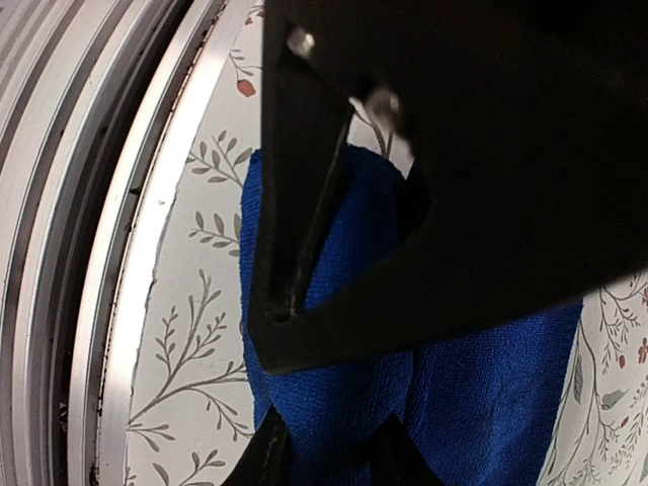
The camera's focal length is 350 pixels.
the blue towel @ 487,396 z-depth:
0.119 m
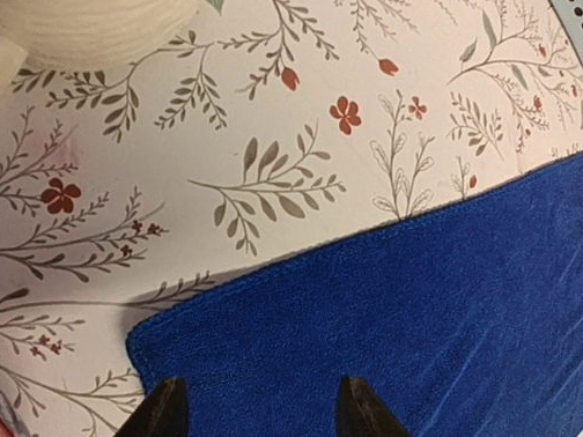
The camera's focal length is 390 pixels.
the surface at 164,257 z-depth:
0.146 m
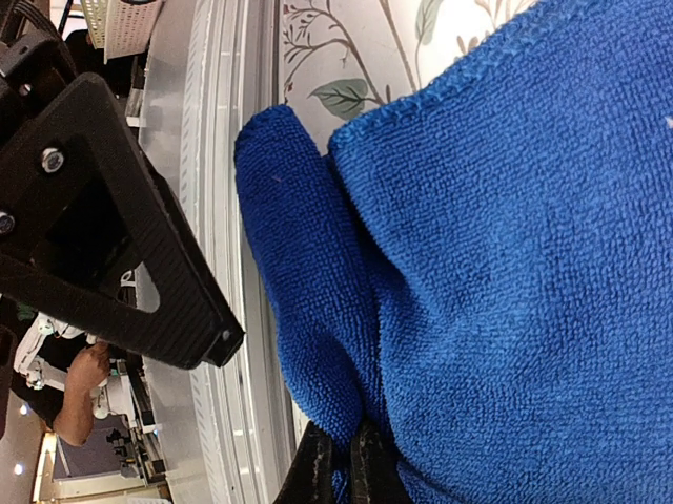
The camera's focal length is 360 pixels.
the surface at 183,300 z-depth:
0.077 m
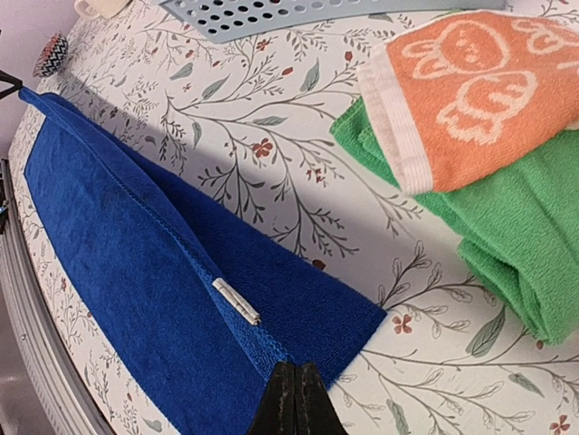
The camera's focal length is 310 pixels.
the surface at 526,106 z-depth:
0.102 m
